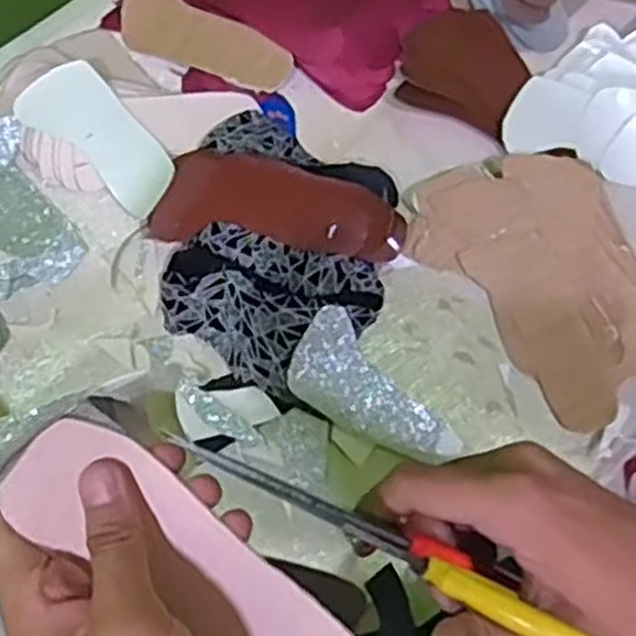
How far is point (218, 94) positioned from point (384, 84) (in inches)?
5.88

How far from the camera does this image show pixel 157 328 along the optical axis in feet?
2.256

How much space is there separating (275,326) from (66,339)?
169mm

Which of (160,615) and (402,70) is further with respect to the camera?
(402,70)

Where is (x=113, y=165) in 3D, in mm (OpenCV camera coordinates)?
(-170, -127, 695)

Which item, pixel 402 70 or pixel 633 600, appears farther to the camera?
pixel 402 70

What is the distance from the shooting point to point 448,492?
1.133 feet

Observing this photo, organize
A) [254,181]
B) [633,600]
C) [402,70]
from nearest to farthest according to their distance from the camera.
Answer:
[633,600] → [254,181] → [402,70]

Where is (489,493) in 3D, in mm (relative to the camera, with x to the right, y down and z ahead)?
(65, 66, 341)

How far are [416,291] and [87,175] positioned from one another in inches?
11.52

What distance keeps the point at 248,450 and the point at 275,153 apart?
0.244 metres

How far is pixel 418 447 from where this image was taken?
68.6 cm

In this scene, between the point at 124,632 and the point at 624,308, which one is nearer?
the point at 124,632

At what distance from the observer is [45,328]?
2.238 feet

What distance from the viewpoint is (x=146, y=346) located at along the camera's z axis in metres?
0.684

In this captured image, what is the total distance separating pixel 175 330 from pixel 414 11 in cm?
35.6

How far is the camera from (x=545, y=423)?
701mm

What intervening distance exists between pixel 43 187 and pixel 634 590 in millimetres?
546

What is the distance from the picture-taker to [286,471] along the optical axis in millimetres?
676

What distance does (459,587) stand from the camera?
324 mm

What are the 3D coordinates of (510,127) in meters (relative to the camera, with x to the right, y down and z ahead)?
(0.166, -0.165, 0.739)

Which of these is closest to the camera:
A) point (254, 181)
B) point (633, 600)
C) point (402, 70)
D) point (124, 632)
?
point (124, 632)

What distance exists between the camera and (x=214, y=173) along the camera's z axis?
0.674 m
